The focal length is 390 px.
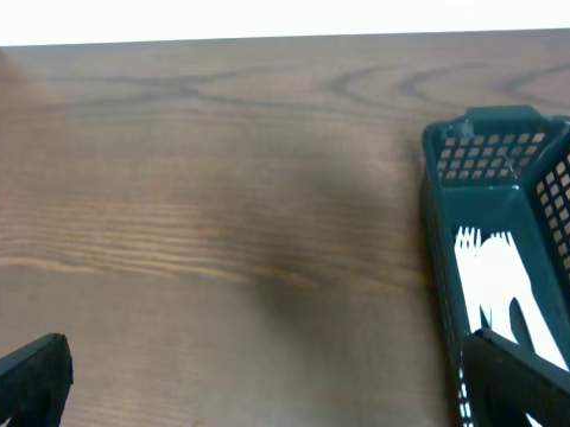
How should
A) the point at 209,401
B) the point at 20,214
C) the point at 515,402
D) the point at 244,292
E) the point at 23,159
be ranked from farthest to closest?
the point at 23,159
the point at 20,214
the point at 244,292
the point at 209,401
the point at 515,402

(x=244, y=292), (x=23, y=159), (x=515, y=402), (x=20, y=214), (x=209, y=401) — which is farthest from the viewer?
(x=23, y=159)

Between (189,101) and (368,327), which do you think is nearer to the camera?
(368,327)

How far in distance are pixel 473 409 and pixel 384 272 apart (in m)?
0.269

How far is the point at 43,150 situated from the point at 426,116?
1.519ft

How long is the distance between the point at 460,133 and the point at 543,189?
103 mm

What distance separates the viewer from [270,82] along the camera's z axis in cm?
48.9

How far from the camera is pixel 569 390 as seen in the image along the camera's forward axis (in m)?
0.064

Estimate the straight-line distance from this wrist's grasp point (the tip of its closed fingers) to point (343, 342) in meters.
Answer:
0.251

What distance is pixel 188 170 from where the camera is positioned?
17.05 inches

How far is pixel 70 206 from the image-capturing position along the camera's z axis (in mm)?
423

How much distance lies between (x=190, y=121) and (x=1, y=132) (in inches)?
10.06

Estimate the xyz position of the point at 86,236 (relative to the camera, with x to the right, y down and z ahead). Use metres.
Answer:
(-0.211, 0.024, 0.402)

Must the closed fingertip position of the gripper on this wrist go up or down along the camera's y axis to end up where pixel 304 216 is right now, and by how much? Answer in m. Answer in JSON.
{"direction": "up", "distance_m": 0.031}

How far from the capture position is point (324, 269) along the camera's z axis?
36.2cm

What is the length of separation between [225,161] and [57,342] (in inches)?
14.10

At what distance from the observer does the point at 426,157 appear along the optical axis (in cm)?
30.7

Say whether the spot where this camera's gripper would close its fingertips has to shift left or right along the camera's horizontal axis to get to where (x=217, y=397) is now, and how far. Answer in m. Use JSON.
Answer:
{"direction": "left", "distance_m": 0.053}

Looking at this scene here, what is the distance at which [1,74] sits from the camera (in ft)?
1.802

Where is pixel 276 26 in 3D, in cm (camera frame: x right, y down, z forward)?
(-1.2, -25.3, 51.9)

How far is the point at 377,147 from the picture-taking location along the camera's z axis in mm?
425

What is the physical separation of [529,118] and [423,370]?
8.65 inches

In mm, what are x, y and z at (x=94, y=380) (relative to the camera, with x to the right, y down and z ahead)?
(-167, 146, 330)

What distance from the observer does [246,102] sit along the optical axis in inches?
18.72

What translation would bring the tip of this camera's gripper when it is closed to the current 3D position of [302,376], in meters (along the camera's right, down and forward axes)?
(0.017, 0.101, 0.223)

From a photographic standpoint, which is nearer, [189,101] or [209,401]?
[209,401]

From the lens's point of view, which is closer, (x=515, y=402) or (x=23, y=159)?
(x=515, y=402)
